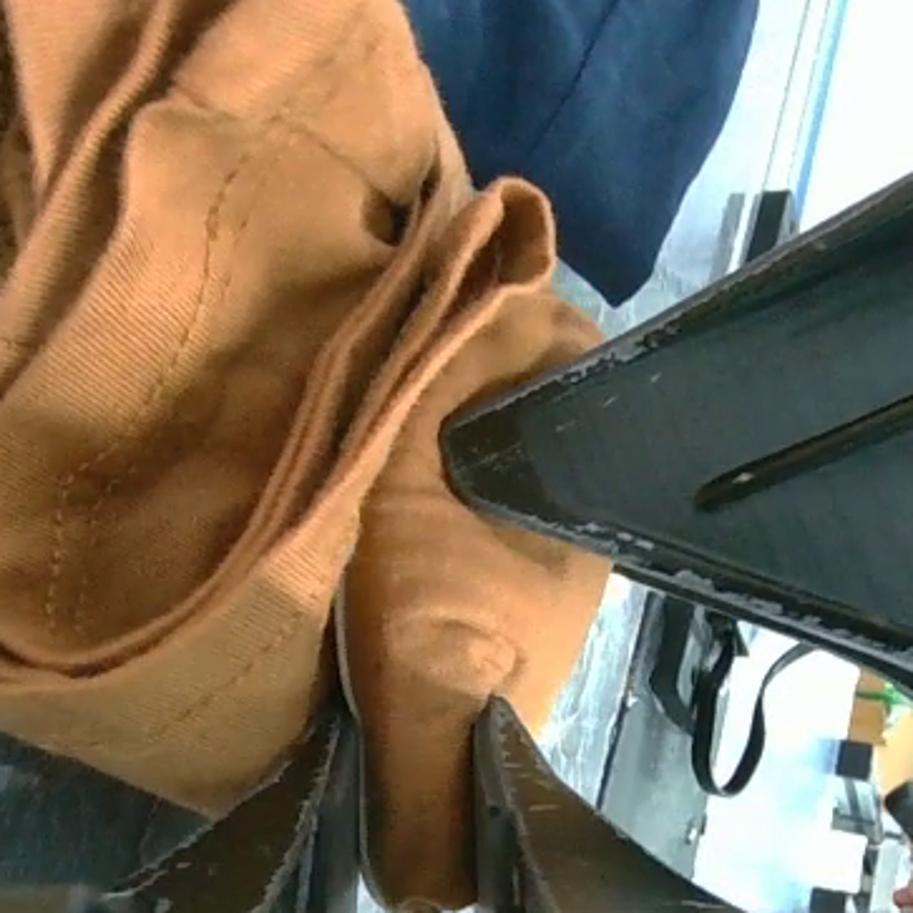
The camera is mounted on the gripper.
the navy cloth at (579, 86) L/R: right
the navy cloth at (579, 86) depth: 0.161 m
